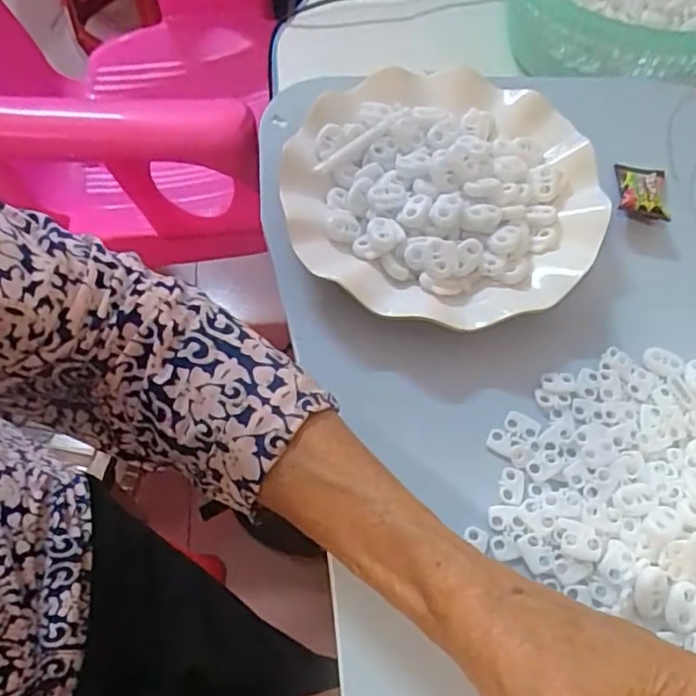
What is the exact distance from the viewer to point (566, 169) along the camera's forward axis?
0.370 m

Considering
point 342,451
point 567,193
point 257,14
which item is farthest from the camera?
point 257,14

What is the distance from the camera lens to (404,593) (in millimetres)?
226

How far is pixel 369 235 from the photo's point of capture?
0.340 meters

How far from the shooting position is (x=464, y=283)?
0.333m

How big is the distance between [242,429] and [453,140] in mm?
218

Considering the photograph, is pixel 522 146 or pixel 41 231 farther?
pixel 522 146

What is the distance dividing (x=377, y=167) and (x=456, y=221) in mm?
64

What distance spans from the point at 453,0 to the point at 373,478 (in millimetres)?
560

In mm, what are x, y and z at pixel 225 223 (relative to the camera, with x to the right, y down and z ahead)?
(-144, -144, 749)

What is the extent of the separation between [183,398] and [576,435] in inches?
7.62

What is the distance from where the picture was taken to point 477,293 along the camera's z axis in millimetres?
332

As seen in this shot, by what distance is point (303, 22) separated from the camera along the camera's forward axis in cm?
63.0

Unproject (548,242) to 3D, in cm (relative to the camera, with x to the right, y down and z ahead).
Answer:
(11.5, -5.9, 35.0)

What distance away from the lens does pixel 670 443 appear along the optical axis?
0.299 meters

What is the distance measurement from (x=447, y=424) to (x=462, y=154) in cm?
16.0

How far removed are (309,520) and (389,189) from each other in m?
0.197

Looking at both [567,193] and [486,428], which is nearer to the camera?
[486,428]

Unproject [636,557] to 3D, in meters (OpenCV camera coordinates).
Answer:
(0.133, 0.097, 0.266)

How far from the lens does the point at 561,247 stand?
347 mm

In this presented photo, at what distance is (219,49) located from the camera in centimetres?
102.6

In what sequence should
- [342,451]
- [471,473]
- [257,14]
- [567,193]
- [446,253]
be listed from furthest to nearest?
[257,14], [567,193], [446,253], [471,473], [342,451]

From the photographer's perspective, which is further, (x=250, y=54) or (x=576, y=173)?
(x=250, y=54)
